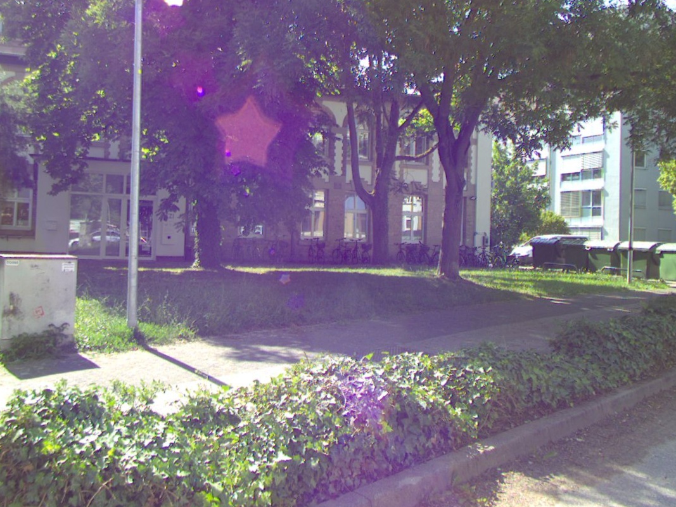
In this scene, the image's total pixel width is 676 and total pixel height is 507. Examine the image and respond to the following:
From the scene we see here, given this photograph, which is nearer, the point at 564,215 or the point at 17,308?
the point at 17,308

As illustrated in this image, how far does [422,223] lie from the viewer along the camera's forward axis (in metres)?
31.0

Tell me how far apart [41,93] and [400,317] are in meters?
13.1

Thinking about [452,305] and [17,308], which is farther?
[452,305]

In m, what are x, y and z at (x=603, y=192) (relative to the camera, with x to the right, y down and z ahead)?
(22.67, -5.15, 57.81)

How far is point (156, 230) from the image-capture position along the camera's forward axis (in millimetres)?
23800

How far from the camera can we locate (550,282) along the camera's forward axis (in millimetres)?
18073

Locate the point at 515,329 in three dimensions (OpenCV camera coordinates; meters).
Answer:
(2.46, 1.01, 9.37)

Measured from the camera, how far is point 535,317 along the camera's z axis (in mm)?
10539

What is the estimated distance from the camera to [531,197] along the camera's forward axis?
150 ft

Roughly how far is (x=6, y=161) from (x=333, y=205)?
15.1 meters

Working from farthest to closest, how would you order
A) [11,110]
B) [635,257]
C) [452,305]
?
[635,257] > [11,110] > [452,305]

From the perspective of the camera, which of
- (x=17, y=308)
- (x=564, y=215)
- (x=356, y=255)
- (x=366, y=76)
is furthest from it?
(x=564, y=215)

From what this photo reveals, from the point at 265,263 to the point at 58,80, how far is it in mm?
9117

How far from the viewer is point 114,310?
8.58 meters

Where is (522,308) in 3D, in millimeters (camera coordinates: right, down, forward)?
(3204, 924, 11687)

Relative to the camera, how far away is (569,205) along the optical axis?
58189 millimetres

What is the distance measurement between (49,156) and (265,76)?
11742 millimetres

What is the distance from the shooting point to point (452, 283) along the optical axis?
50.0ft

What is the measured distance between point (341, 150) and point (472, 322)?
19848 millimetres

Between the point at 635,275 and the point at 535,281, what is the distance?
3725 millimetres

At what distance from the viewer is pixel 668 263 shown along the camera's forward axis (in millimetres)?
22688
